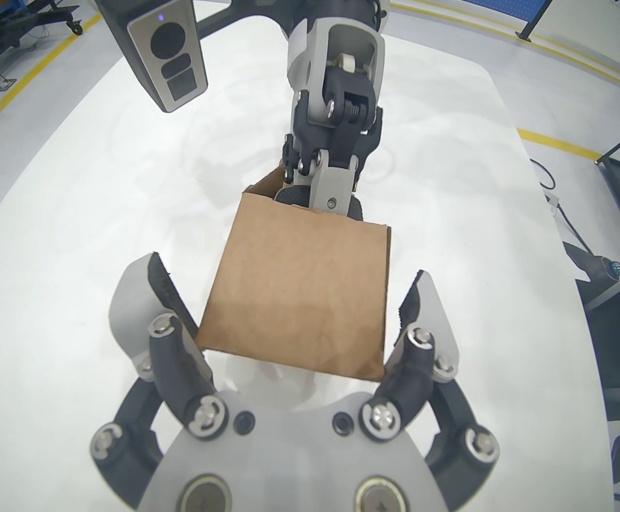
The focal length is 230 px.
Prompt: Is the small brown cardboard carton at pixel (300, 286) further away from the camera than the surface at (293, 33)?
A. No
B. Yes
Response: A.

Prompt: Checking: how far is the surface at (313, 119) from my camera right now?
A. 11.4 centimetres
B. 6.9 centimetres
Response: A.

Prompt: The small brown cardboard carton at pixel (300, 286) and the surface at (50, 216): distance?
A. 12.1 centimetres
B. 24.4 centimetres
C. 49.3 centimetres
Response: B.

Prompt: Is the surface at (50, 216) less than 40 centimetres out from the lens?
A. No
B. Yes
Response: B.

